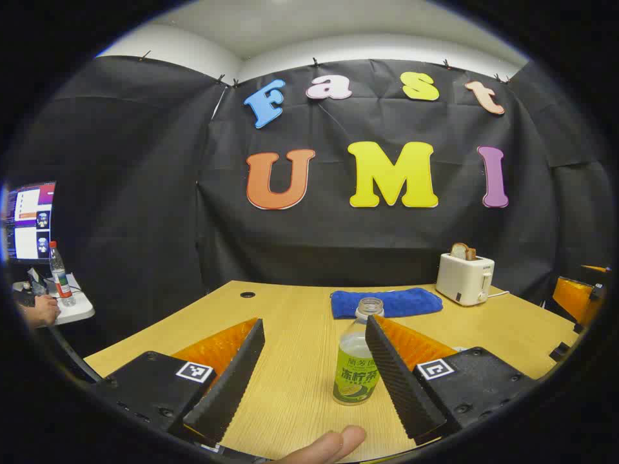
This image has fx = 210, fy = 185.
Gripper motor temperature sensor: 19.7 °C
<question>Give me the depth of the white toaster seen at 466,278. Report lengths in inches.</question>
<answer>18</answer>
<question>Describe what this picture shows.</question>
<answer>A two-jawed gripper reaches towards a green-labelled bottle on a wooden table, with a blue cloth and a white toaster behind it and colourful letters on a black backdrop.</answer>
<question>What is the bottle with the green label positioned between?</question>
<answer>The bottle is between the two jaws of the gripper.</answer>
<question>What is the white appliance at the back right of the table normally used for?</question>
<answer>Toasting bread</answer>
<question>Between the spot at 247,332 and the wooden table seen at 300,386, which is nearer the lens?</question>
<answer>spot at 247,332</answer>
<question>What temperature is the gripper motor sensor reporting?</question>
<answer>19.7 °C</answer>
